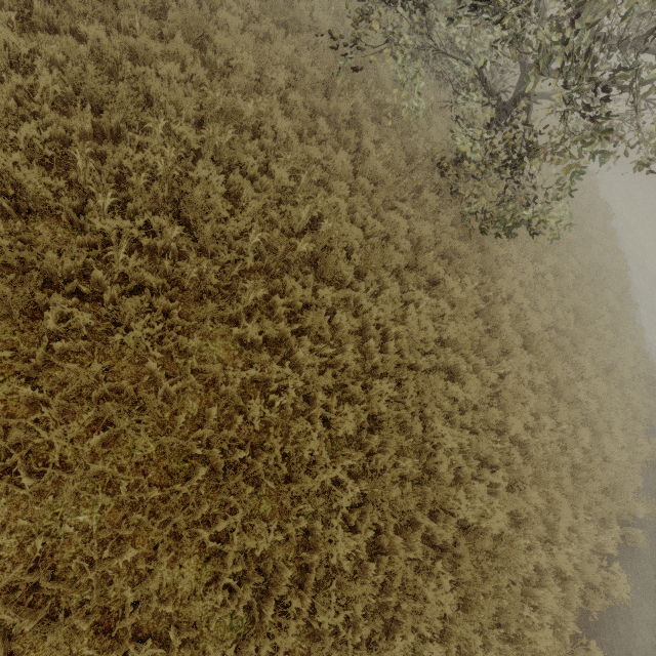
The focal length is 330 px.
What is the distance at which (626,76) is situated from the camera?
483 centimetres

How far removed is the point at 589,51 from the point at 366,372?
18.6 ft

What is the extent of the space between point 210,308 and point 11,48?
4.79 m

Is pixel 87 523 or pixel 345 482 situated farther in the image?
pixel 345 482

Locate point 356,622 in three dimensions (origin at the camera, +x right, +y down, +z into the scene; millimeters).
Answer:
(383, 4001, 4453)

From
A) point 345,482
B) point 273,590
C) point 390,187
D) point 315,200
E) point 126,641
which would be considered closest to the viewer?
point 126,641

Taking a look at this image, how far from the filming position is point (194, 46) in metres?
7.39

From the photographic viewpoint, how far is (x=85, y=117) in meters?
5.08

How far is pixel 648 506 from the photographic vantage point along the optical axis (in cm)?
923

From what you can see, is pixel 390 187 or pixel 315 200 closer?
pixel 315 200

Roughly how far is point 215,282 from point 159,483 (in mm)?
2777

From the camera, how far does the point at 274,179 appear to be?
22.3 ft

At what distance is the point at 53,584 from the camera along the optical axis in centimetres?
309

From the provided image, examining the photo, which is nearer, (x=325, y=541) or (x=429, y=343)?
(x=325, y=541)

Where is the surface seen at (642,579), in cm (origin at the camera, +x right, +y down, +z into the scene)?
(826, 662, 862)

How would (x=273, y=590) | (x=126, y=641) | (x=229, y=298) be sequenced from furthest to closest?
(x=229, y=298), (x=273, y=590), (x=126, y=641)

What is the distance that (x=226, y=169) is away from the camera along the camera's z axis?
6145mm

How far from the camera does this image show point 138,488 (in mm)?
3846

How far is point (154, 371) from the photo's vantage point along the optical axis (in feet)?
14.1

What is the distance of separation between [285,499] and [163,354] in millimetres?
2659

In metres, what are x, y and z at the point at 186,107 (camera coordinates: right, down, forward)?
(-2.68, -4.17, 6.20)

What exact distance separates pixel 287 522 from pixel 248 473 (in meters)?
0.95

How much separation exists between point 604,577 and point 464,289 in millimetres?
7637
